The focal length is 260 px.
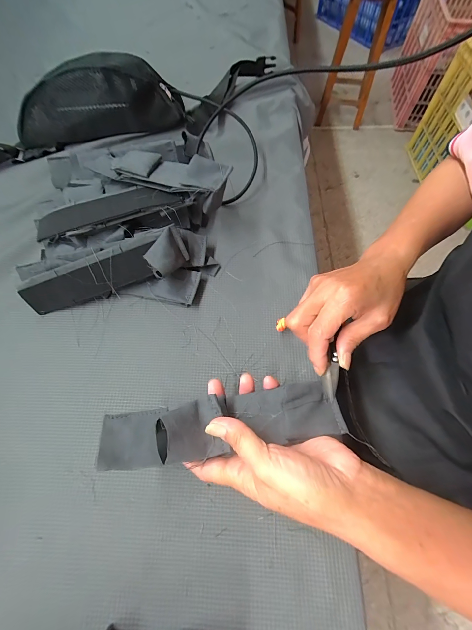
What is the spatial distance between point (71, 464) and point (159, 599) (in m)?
0.140

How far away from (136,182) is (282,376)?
0.302 m

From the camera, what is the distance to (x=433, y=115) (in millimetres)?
1431

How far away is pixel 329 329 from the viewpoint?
211 millimetres

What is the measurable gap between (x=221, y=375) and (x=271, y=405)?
88 millimetres

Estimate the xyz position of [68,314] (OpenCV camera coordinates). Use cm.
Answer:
(-21.2, -0.1, 33.3)

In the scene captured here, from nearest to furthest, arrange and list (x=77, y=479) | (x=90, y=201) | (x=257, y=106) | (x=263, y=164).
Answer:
1. (x=77, y=479)
2. (x=90, y=201)
3. (x=263, y=164)
4. (x=257, y=106)

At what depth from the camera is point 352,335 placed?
0.228m

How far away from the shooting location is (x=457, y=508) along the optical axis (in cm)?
17.6

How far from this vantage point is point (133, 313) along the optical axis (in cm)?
33.3

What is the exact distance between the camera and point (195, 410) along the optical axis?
0.213 meters

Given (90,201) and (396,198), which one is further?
(396,198)

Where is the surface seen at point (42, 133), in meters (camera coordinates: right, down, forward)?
(-0.359, -0.336, 0.488)

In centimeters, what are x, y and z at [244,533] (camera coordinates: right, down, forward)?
(0.7, 19.5, 23.5)

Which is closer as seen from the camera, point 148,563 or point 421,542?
point 421,542

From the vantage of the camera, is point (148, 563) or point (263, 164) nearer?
point (148, 563)

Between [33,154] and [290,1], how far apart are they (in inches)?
98.88

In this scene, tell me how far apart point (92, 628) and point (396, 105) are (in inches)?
103.50

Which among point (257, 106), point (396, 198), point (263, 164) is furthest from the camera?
point (396, 198)

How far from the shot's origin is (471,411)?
0.219 meters

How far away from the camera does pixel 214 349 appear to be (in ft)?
1.010

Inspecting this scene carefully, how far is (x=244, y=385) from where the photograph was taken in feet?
0.767

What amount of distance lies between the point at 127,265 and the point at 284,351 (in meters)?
0.212
